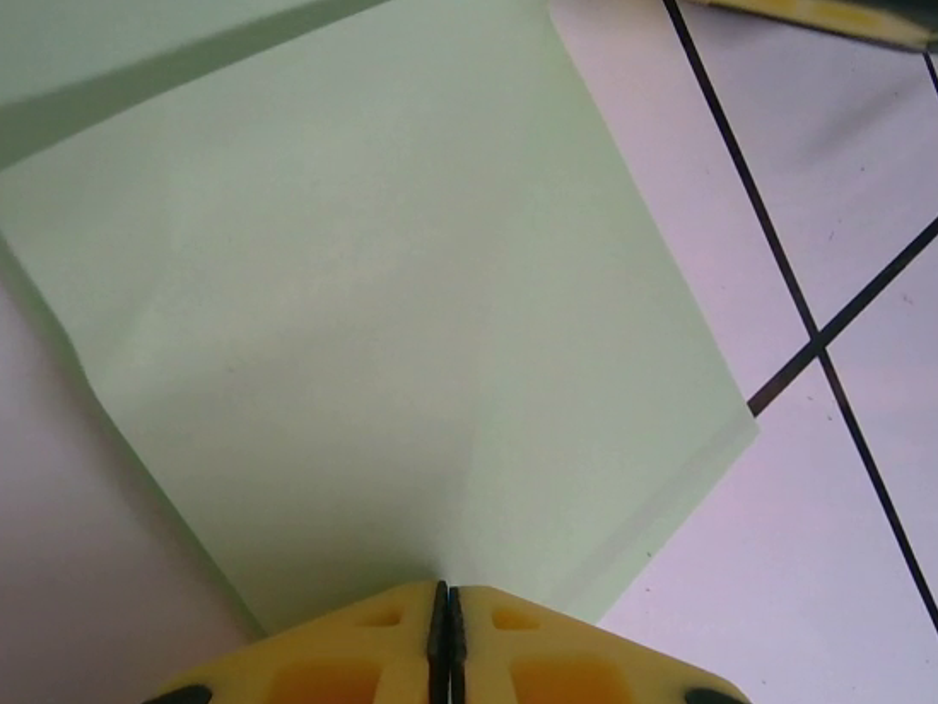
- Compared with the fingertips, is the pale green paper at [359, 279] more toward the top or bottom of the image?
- Top
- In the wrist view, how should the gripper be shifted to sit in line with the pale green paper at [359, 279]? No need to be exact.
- Left 1 cm / up 4 cm
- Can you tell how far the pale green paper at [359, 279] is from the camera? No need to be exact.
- 10 cm
